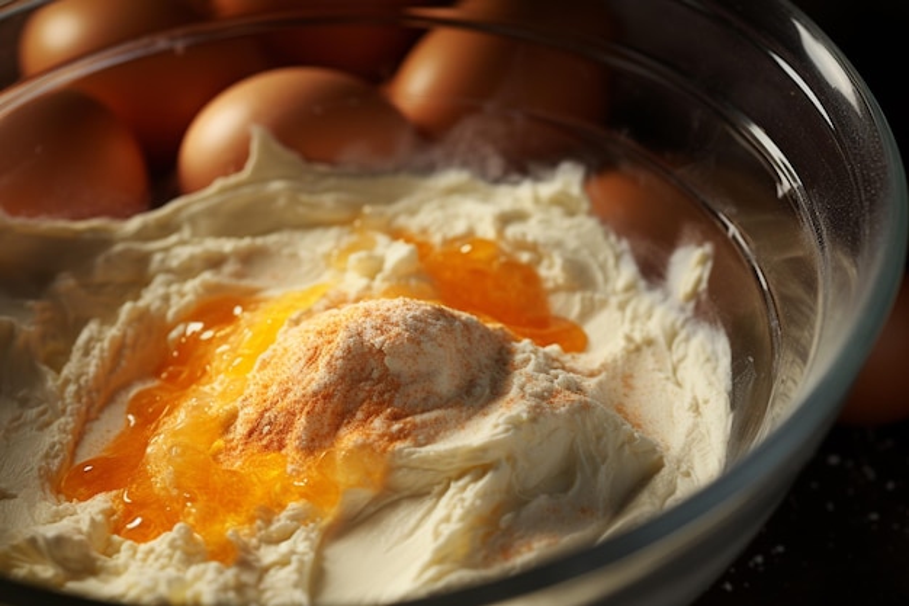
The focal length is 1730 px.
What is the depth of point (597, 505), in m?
0.343
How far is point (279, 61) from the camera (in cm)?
44.9
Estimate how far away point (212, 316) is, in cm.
39.5
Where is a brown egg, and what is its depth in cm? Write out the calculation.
Pixel: (295, 122)
Edge pixels: (188, 134), (400, 114)
Apparent span = sqrt((400 - 188)**2 + (134 - 114)**2) = 213 px
Actual span ~ 5.3 cm
Depth = focal length * actual span / apparent span = 1730 * 5.3 / 213 = 43.0 cm
